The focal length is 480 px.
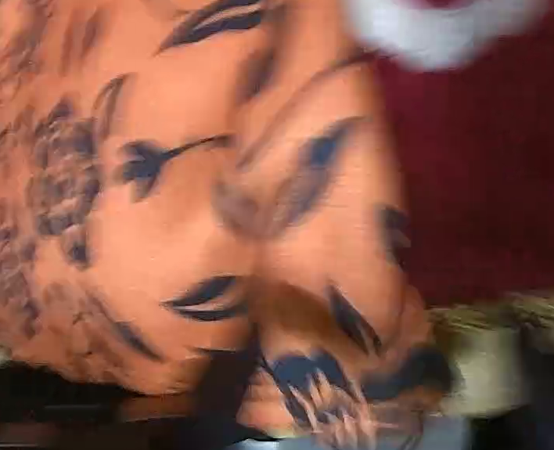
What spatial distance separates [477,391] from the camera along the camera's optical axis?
0.390 feet

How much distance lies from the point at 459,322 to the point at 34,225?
0.206 meters

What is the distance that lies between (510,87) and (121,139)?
12.6cm

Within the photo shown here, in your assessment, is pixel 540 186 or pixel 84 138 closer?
pixel 540 186

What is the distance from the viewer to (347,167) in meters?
0.120

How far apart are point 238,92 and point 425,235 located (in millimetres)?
66

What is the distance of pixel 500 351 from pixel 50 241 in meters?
0.195

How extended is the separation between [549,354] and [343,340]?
5.4 cm

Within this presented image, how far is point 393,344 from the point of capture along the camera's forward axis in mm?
119

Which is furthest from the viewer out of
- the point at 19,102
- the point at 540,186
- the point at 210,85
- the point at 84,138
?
the point at 19,102

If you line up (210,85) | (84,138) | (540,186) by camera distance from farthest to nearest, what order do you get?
(84,138) → (210,85) → (540,186)

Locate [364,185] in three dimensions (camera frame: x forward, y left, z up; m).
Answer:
(0.119, -0.022, 0.010)

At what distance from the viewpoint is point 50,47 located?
0.733 feet

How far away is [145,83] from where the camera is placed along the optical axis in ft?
0.498

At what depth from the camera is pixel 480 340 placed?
117 millimetres

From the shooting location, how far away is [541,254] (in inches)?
4.05

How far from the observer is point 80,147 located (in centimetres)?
18.4

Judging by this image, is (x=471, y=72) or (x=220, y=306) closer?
(x=471, y=72)

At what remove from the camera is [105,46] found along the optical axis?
0.558ft

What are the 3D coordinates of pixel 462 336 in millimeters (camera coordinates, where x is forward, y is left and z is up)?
(119, -48, -31)

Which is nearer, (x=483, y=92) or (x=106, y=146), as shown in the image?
(x=483, y=92)

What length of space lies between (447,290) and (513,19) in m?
0.072

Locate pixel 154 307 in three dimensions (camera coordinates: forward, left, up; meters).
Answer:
(0.165, 0.044, -0.029)
